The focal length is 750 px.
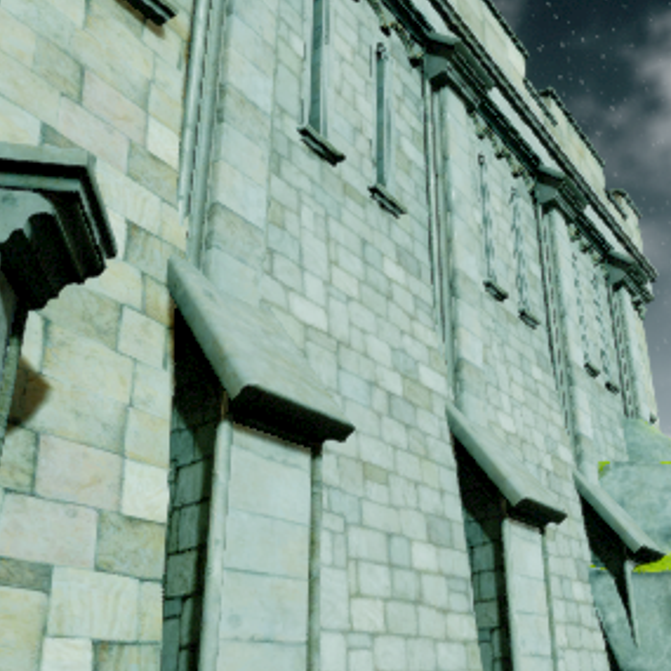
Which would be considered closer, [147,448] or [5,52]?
[147,448]

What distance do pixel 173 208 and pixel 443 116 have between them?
16.4ft

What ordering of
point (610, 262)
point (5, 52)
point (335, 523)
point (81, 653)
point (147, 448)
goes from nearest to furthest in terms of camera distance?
1. point (81, 653)
2. point (147, 448)
3. point (5, 52)
4. point (335, 523)
5. point (610, 262)

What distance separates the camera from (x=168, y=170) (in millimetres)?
5581

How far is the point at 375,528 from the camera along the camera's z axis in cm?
589

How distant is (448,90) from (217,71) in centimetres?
429

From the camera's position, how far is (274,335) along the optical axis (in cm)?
533

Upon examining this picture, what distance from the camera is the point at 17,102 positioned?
15.6ft

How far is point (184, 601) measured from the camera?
4.08 meters

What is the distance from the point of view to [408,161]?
345 inches

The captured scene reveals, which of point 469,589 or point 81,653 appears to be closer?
point 81,653

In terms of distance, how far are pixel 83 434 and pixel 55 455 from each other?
21 centimetres

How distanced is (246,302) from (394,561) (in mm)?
2349

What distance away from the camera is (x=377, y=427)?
21.1 feet

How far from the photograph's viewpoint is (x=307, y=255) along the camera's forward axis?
655 centimetres

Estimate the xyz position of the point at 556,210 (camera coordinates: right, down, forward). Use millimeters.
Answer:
(3588, -1973, 11857)

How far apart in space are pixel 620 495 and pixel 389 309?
523cm

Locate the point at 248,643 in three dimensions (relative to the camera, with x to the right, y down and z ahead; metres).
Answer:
(-0.45, 1.68, 4.06)

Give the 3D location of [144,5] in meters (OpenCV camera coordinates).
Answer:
(-1.35, -2.39, 5.90)

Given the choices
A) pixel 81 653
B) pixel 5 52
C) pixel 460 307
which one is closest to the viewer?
pixel 81 653

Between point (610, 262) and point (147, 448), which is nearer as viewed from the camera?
point (147, 448)

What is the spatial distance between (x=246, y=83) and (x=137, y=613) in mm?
4136

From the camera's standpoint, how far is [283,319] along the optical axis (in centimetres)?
597
